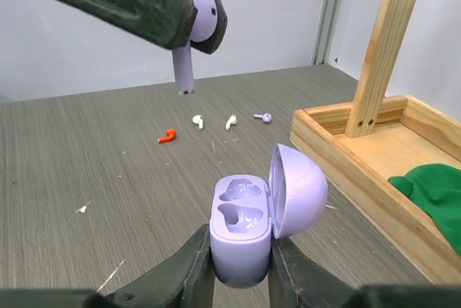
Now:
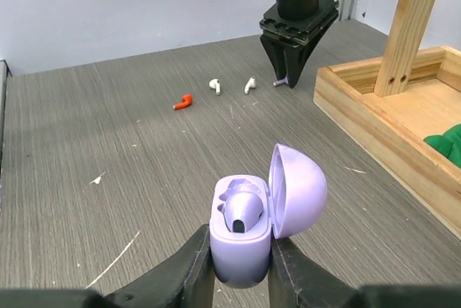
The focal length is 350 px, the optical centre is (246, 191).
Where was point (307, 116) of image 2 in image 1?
hidden
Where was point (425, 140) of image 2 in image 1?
[388, 180]
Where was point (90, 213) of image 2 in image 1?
[76, 241]
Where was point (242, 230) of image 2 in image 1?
moved
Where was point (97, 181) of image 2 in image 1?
[82, 210]
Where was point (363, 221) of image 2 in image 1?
[334, 253]
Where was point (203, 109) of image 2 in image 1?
[186, 143]
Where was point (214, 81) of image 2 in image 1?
[198, 117]
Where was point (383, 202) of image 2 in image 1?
[352, 236]
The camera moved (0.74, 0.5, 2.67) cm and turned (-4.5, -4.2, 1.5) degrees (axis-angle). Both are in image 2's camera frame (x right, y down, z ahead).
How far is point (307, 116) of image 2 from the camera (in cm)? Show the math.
In image 1: hidden, so can't triangulate
Depth by eye: about 48.1 cm
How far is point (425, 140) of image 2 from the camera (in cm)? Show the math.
In image 1: (388, 180)
Lens distortion: small
With the camera's turn undone = (388, 180) rotated by (4.5, 4.2, -1.5) degrees = (419, 147)
Shift in y = 147 - 140 = 7 px, too small to triangulate
Depth by eye: about 37.4 cm
